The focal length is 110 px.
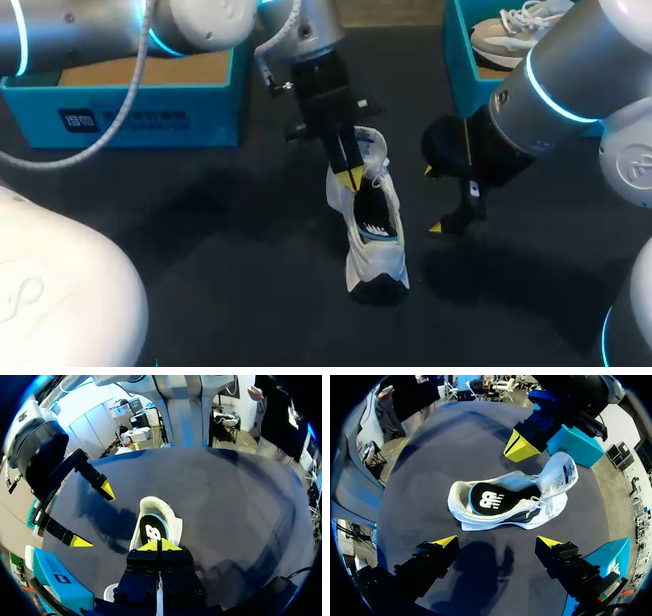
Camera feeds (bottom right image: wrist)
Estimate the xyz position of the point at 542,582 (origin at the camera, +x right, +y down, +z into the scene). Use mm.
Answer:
(132, 231, 189)

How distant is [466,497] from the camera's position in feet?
0.571

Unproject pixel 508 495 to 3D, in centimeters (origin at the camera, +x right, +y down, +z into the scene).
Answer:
(3.3, -0.1, 19.9)

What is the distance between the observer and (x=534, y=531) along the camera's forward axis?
0.810 feet

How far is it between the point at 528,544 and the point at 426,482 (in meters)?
0.330

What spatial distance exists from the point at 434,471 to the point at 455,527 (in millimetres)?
187

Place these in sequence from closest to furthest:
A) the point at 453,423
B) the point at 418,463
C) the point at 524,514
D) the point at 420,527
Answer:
the point at 524,514 → the point at 420,527 → the point at 418,463 → the point at 453,423

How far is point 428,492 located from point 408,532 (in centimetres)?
13.0

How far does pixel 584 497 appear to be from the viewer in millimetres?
305

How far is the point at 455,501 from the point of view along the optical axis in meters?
0.146

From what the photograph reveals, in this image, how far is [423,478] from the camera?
0.923ft

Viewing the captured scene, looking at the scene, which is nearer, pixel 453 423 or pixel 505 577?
pixel 505 577

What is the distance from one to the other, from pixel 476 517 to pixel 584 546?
370 millimetres

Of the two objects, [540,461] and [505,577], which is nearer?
[505,577]

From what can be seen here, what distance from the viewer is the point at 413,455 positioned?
31.8cm

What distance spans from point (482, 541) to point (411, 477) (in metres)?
0.297

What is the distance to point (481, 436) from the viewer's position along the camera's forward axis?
0.372 m

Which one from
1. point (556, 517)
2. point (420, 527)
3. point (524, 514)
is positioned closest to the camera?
point (524, 514)

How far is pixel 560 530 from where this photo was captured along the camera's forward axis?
0.820 feet

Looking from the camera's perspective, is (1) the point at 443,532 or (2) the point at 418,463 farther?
(2) the point at 418,463

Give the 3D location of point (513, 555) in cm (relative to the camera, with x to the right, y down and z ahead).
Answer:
(5.1, 14.1, 22.0)

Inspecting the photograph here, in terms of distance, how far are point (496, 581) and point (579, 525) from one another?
12.11 inches

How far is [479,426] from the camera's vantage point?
1.320 feet
